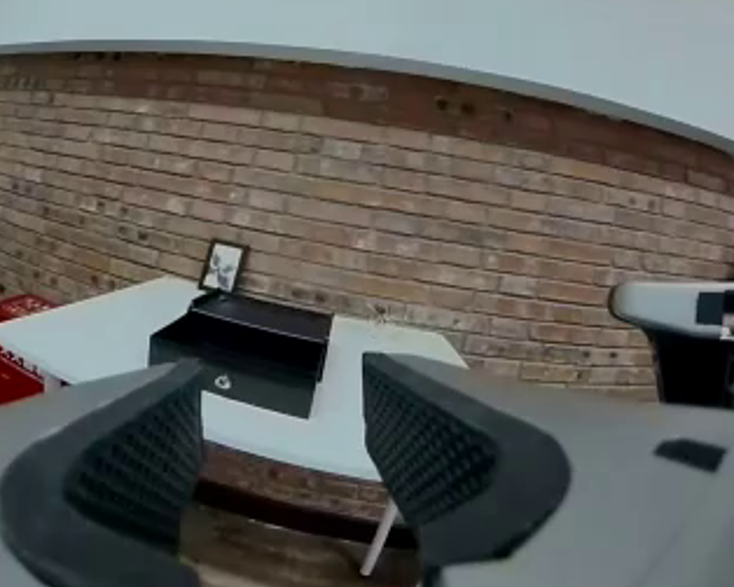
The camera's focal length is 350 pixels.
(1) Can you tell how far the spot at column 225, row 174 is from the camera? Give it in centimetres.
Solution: 89
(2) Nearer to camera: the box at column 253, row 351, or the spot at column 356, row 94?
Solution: box at column 253, row 351
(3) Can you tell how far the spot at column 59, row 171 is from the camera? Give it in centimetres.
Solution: 85
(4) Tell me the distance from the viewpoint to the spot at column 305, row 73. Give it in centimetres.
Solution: 85
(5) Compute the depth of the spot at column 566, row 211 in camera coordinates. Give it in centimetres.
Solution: 97
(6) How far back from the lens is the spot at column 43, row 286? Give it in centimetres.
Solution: 93
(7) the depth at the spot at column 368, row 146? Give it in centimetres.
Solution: 90
